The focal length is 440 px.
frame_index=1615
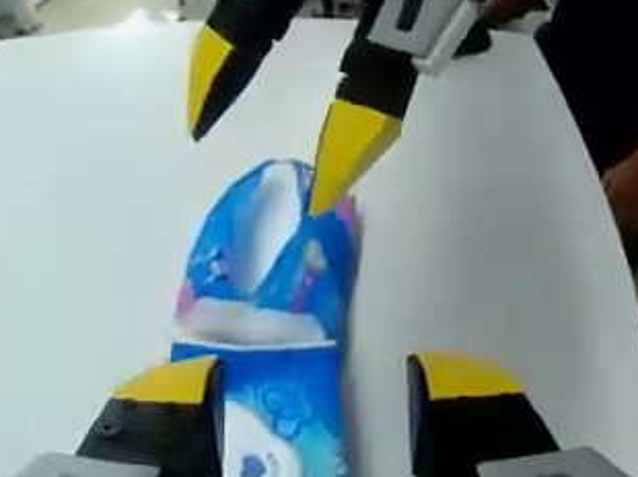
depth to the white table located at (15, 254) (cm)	33
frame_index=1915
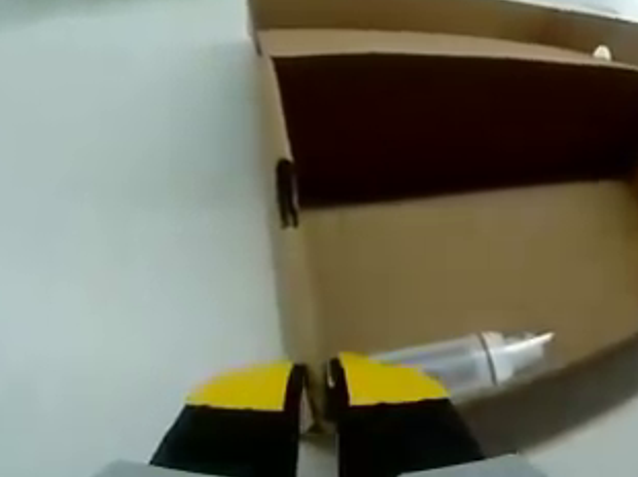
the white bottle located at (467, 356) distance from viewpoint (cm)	18
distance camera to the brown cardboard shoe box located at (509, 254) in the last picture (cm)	24
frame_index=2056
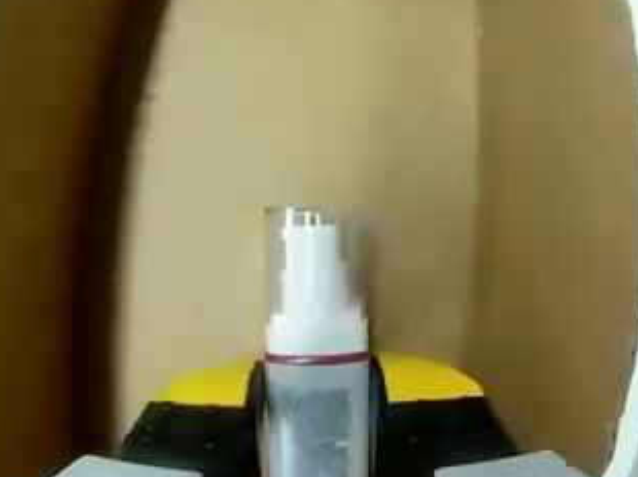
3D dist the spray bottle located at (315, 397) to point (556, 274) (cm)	7
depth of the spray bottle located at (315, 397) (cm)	11
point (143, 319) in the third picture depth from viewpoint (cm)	15
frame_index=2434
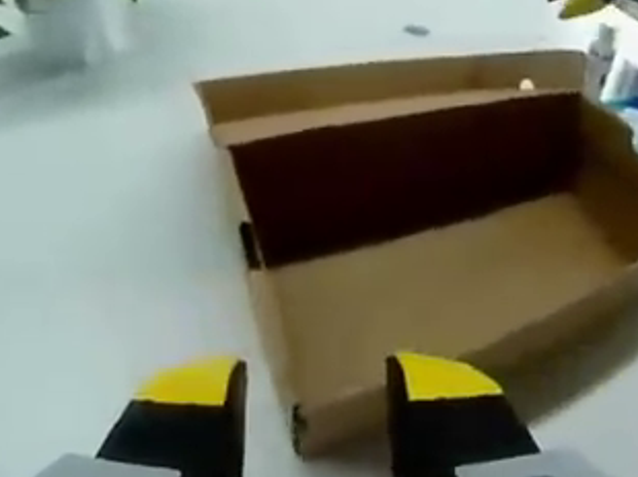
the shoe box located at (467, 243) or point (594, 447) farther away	shoe box located at (467, 243)
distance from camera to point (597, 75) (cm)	39
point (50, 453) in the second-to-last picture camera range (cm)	12
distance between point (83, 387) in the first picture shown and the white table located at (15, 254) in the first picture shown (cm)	16
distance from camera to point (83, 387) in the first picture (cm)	26
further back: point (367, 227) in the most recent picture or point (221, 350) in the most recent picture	point (367, 227) in the most recent picture
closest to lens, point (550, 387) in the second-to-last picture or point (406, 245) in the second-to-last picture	point (550, 387) in the second-to-last picture
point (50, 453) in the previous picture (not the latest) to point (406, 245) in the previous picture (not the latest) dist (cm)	15
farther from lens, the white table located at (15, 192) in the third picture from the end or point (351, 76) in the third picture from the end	white table located at (15, 192) in the third picture from the end
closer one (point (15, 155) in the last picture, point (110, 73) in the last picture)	point (15, 155) in the last picture
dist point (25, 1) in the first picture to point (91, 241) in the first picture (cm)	348
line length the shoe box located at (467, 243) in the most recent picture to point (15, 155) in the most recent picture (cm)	43
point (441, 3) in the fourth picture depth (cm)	66
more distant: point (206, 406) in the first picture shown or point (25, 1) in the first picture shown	point (25, 1) in the first picture shown
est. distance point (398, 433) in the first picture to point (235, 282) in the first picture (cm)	13
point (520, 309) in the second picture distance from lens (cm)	22
